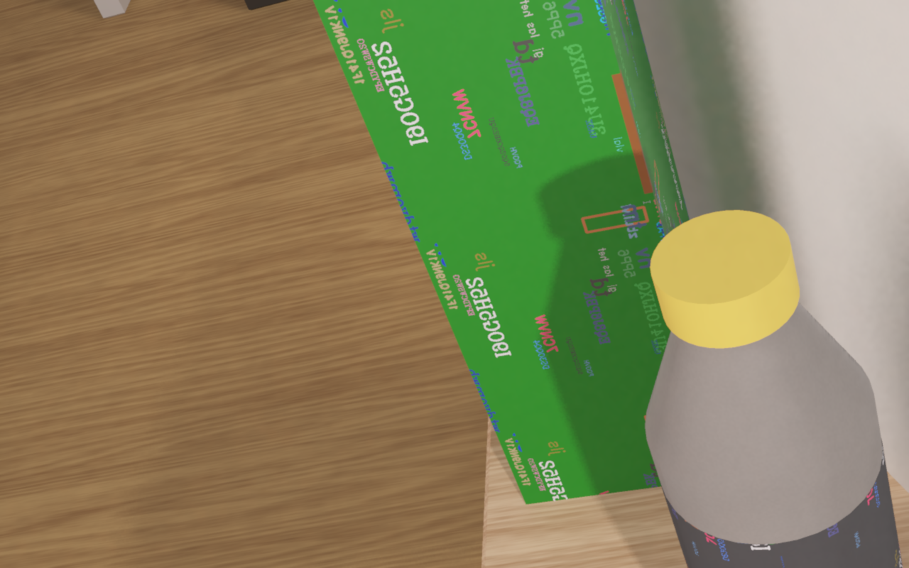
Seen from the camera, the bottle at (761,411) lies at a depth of 0.299 m.
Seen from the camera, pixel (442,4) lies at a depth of 0.348 m.
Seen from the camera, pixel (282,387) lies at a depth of 1.668 m.
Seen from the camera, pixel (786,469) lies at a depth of 0.303 m.
